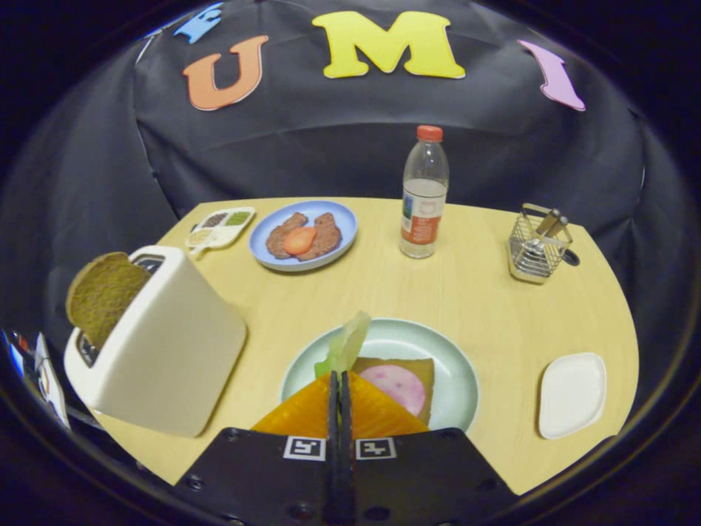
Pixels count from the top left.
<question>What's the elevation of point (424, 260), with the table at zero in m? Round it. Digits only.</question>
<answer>0.00</answer>
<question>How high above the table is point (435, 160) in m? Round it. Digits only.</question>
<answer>0.18</answer>
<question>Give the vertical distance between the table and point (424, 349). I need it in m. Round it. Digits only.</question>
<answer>0.02</answer>
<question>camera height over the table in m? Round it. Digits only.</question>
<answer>0.27</answer>
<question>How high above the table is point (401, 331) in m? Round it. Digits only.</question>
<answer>0.02</answer>
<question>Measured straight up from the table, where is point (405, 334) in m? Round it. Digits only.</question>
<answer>0.02</answer>
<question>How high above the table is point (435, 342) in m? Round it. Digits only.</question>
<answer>0.03</answer>
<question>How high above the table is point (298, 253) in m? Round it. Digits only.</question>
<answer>0.02</answer>
